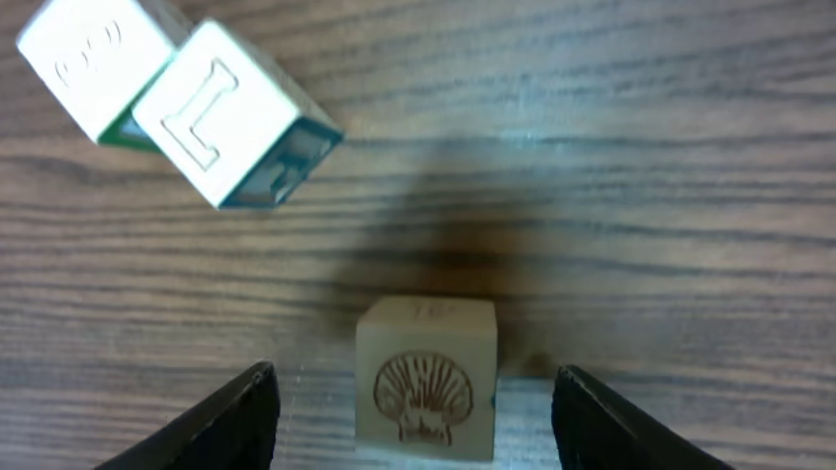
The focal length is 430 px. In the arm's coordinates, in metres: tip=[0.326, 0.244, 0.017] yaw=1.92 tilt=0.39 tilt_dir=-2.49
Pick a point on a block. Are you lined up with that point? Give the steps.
Block: at (427, 372)
Spot straight below the gripper: (413, 388)
Gap right in the image ≈ 0.004 m
Gap up in the image ≈ 0.007 m
Image right, in the arm's axes = (cos(yaw), sin(yaw)) = (cos(1.92), sin(1.92)) = (-0.342, 0.940)
Image up, in the arm's axes = (-sin(yaw), cos(yaw)) = (-0.940, -0.342)
Move = gap right * image right + gap up * image up = 0.004 * (-0.342, 0.940) + 0.007 * (-0.940, -0.342) = (-0.008, 0.001) m
New position = tip + move = (0.326, 0.244) + (-0.008, 0.001) = (0.318, 0.245) m
Length of the move = sqrt((-0.008)^2 + 0.001^2) = 0.008 m
Lined up (within 0.02 m)? 0.008 < 0.02, so yes
